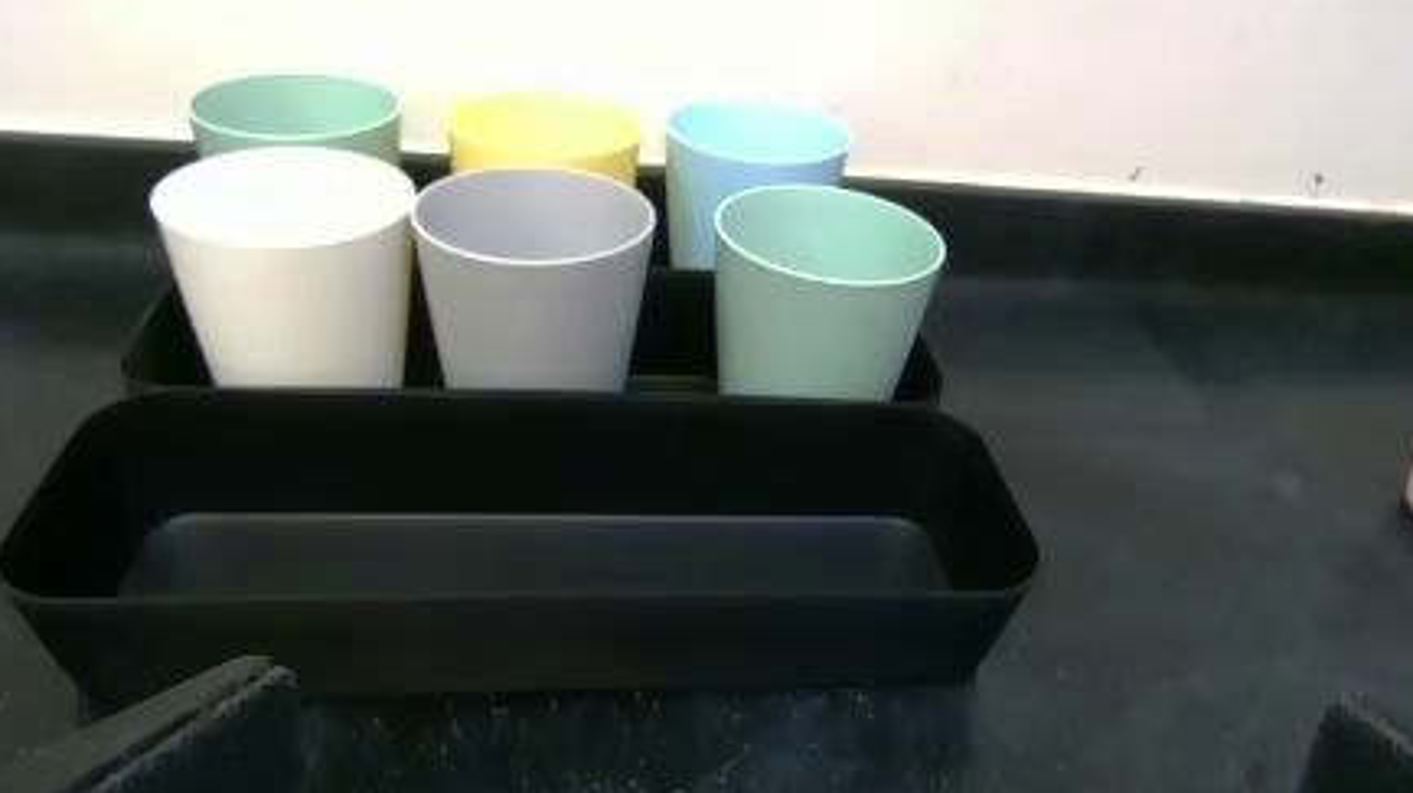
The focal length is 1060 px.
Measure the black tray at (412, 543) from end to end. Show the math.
Actual span ≈ 26.0 cm
Opposite edges: (1, 551), (1025, 526)
Apparent span = sqrt((1025 - 1)^2 + (551 - 526)^2) = 1024 px
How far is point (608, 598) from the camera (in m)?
0.253
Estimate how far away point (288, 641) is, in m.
0.252
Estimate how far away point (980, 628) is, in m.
0.279
